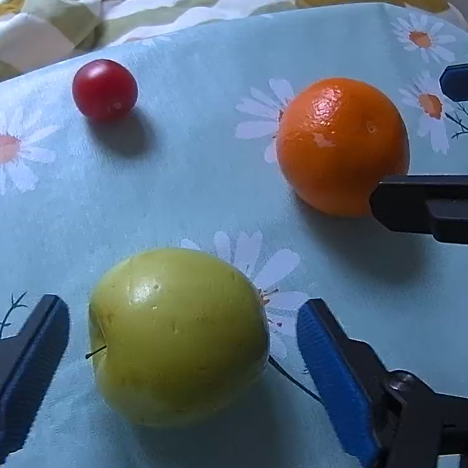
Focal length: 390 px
Which is nearer the right edge of the frame, the red tomato at pixel x=104, y=89 or the green apple at pixel x=178, y=323? Answer: the green apple
To slide the red tomato at pixel x=104, y=89 to the nearest side edge of the photo, which way should it move, right or left? Answer: left
If two balls were rolled at equal speed straight from the camera, one to the red tomato at pixel x=104, y=89 and one to the green apple at pixel x=178, y=323, which object would be hit later, the red tomato at pixel x=104, y=89 or the green apple at pixel x=178, y=323? Answer: the red tomato
